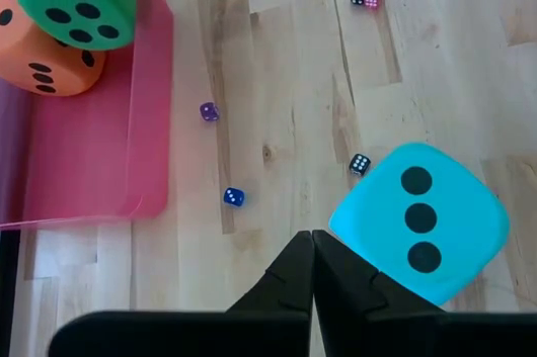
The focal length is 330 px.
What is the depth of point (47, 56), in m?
0.306
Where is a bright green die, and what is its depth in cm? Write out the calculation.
Location: (91, 24)
Opposite edges: (37, 25), (134, 25)
Span in pixels = 134 - 37 = 97 px
Physical span ≈ 8.2 cm
Depth = focal length · physical span / span in pixels = 330 · 8.2 / 97 = 27.9 cm
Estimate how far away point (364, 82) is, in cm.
29.0
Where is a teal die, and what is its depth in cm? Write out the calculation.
Location: (419, 220)
Opposite edges: (368, 174), (480, 270)
Span in pixels = √((480 - 368)² + (270 - 174)²) = 148 px
Physical span ≈ 7.8 cm
Depth = focal length · physical span / span in pixels = 330 · 7.8 / 148 = 17.4 cm
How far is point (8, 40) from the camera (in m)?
0.291
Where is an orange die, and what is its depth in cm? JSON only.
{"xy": [51, 69], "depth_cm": 31.5}
